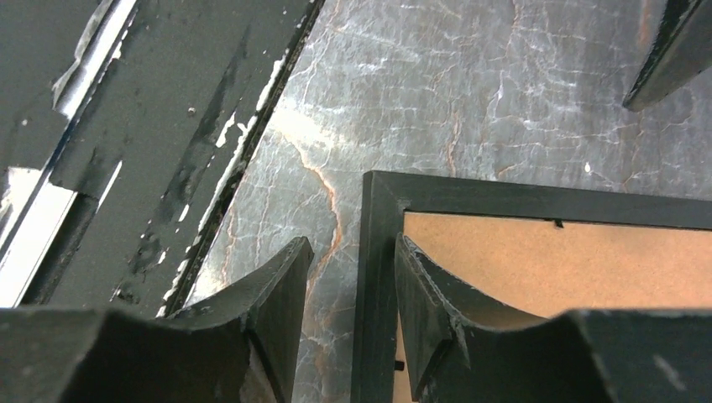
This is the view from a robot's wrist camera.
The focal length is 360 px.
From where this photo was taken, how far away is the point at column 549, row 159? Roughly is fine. Close to 19 centimeters.
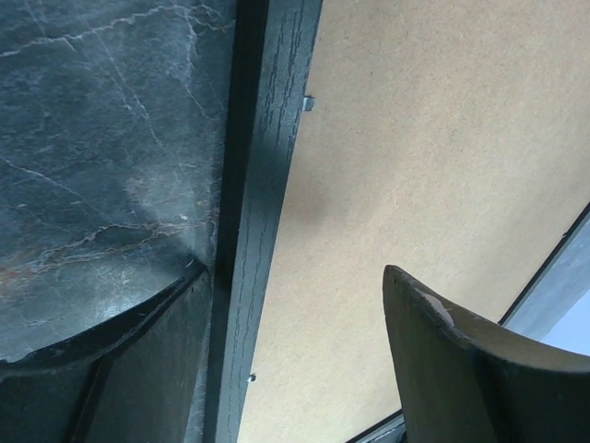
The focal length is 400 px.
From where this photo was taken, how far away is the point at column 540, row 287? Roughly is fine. Close to 47 centimeters.
